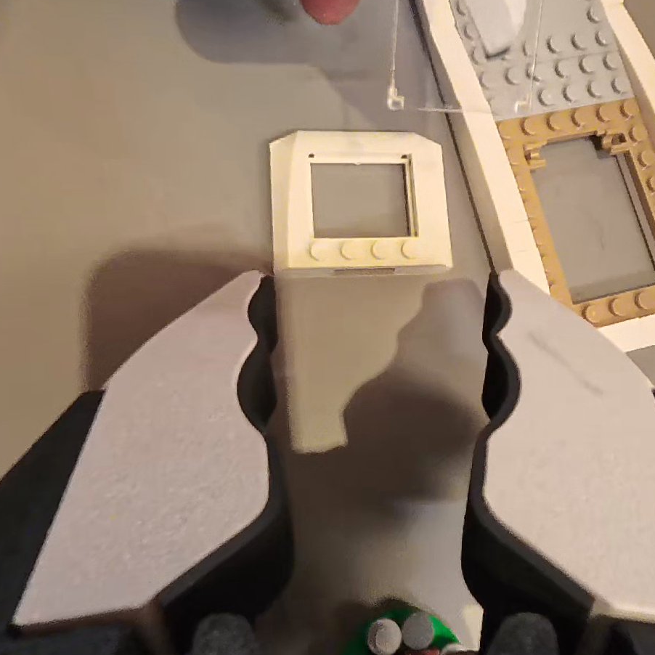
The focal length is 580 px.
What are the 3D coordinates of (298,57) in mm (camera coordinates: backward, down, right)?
(-169, -79, -7)

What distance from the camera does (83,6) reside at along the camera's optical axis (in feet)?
0.552

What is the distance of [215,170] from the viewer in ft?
0.531

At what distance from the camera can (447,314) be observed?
0.158 metres

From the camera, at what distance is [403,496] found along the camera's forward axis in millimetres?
149

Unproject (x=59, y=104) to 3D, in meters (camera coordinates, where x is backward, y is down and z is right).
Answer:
(-0.163, -0.060, -0.069)

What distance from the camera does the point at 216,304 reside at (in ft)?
0.381

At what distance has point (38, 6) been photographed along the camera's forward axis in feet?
0.549

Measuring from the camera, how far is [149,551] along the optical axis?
0.071 m

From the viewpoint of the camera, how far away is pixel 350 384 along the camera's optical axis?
0.153 meters

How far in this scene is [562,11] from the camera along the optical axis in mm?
170

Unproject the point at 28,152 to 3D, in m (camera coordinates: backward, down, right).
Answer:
(-0.160, -0.046, -0.076)
